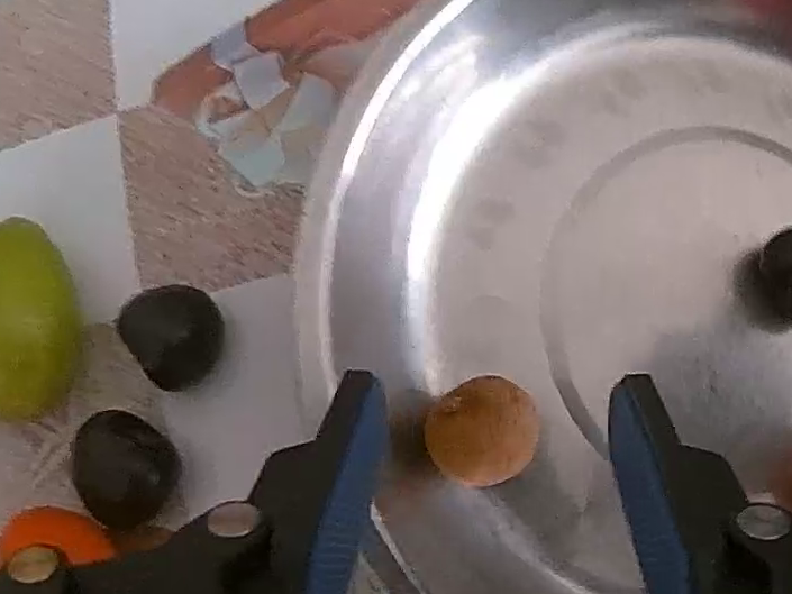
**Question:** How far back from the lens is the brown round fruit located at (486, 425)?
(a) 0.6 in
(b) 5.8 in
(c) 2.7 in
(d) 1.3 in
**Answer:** b

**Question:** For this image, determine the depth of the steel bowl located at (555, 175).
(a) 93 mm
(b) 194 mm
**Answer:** b

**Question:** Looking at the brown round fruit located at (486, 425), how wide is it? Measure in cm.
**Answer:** 2.7 cm.

